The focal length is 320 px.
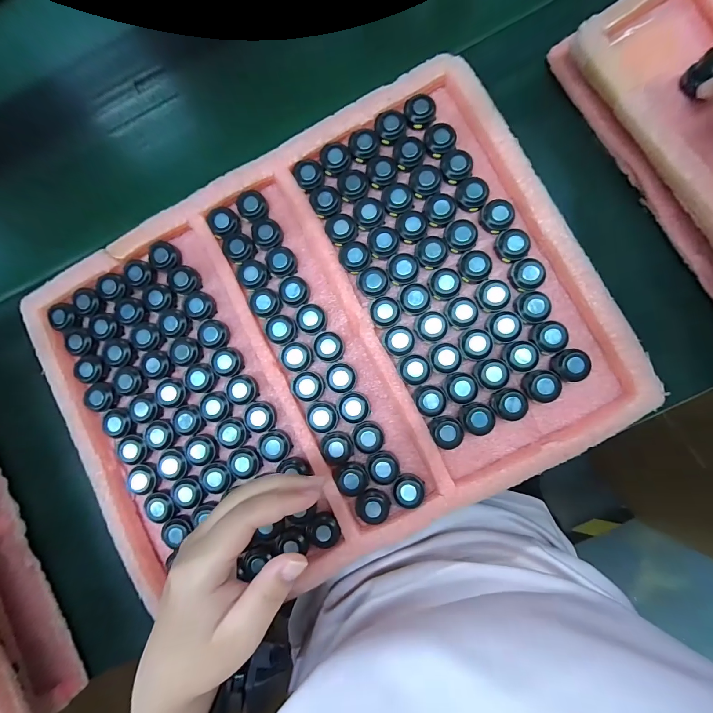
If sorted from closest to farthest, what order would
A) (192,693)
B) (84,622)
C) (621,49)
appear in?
(192,693)
(621,49)
(84,622)

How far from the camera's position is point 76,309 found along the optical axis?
32.7cm

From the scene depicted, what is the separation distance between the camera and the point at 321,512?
1.014ft

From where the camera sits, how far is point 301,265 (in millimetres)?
325

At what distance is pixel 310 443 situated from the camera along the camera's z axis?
29.8 centimetres

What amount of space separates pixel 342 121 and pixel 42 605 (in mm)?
570

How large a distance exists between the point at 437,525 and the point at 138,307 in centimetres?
37.1

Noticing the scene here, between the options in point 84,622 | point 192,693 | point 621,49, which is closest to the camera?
point 192,693

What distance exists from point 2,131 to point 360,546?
733 mm

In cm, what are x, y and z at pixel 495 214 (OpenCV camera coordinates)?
(12.7, -13.0, 29.6)

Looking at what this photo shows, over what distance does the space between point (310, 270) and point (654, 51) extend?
0.352 metres

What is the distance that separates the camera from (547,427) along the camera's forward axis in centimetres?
29.4

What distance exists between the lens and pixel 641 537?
2.935 feet

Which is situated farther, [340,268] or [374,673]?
[340,268]

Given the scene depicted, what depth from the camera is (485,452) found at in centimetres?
29.8

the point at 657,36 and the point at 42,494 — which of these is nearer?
the point at 657,36

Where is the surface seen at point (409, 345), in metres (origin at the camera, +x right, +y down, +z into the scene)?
(0.049, -0.010, 0.297)

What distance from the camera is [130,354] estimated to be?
324mm

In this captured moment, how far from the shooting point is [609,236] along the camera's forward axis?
0.329 m

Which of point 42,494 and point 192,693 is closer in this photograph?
point 192,693

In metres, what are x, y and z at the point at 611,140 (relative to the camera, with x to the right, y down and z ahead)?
(0.238, -0.202, 0.302)

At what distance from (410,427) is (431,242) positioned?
17.2cm

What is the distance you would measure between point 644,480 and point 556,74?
32.43 inches
